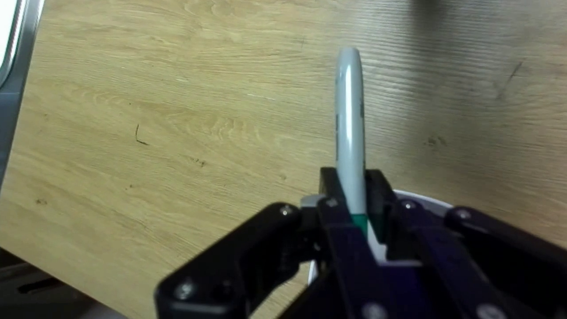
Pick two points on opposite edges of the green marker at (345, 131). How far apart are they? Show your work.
Physical span ≈ 1.4 cm
Opposite edges: (335, 131), (364, 131)
Span in pixels = 364 - 335 = 29 px
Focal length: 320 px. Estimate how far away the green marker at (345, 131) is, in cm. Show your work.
Depth = focal length · physical span / span in pixels = 320 · 1.4 / 29 = 15.4 cm
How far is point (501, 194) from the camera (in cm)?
33.4
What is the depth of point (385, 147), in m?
0.376
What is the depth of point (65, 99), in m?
0.547
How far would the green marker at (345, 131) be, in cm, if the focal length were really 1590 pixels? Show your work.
Depth = focal length · physical span / span in pixels = 1590 · 1.4 / 29 = 76.8 cm
